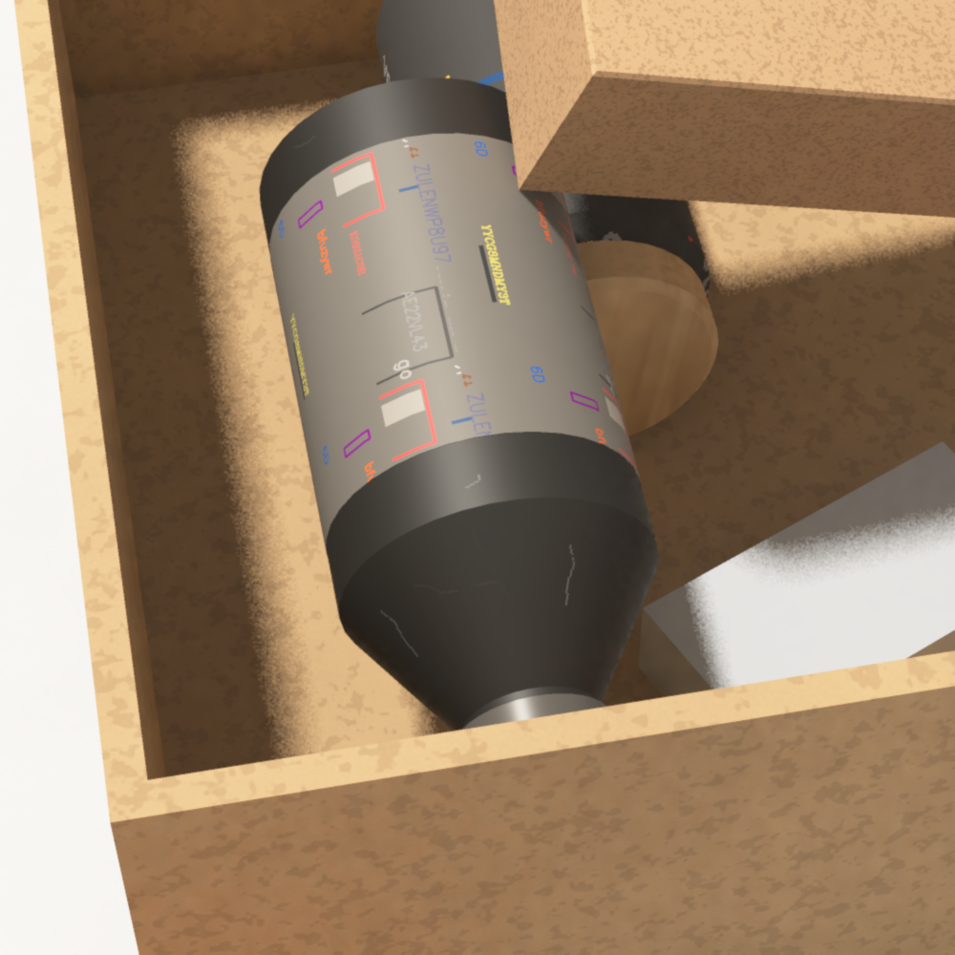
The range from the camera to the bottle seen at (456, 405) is 49.3 centimeters.
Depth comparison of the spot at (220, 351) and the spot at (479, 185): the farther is the spot at (220, 351).
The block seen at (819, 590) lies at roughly 56.5 centimeters from the camera.
